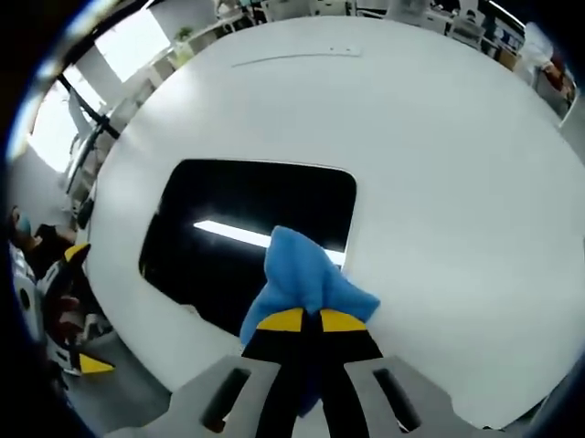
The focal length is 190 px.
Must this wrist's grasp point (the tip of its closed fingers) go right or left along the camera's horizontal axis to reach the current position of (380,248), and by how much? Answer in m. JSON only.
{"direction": "right", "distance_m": 0.049}

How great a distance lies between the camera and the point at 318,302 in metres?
0.11

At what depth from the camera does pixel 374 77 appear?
218mm

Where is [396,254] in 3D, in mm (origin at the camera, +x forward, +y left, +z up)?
(137, -73, -24)

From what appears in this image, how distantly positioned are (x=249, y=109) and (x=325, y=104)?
0.11 metres

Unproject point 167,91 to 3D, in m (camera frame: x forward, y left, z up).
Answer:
(0.383, 0.425, 0.415)

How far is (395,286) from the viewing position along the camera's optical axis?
0.424ft

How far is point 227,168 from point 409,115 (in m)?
0.22

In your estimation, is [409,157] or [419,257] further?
[409,157]

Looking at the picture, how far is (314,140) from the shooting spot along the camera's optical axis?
0.613ft

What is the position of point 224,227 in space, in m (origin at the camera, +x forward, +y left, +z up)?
(0.165, 0.071, -0.004)

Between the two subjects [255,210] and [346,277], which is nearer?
[346,277]

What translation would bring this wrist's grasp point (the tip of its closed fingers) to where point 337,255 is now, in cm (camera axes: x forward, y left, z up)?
(1.1, -1.4, 3.1)

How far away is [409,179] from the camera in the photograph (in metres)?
0.15

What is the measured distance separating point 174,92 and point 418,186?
61.2 cm

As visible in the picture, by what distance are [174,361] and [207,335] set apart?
0.07 m

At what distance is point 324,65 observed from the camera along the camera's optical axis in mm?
248

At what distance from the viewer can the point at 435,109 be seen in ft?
0.59

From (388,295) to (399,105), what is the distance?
0.22m

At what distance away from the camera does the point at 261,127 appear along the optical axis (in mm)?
209

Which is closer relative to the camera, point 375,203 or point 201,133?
point 375,203

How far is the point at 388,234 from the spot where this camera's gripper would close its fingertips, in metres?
0.07

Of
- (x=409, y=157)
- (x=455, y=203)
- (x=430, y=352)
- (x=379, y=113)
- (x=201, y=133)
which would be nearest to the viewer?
(x=430, y=352)

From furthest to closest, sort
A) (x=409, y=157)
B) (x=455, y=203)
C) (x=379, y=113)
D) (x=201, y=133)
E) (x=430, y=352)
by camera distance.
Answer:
(x=201, y=133)
(x=379, y=113)
(x=409, y=157)
(x=455, y=203)
(x=430, y=352)

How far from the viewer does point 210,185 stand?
0.18 m

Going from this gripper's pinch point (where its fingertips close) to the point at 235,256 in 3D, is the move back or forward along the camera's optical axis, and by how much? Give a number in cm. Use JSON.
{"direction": "forward", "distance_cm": 2.6}

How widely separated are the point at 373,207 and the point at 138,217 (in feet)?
1.00
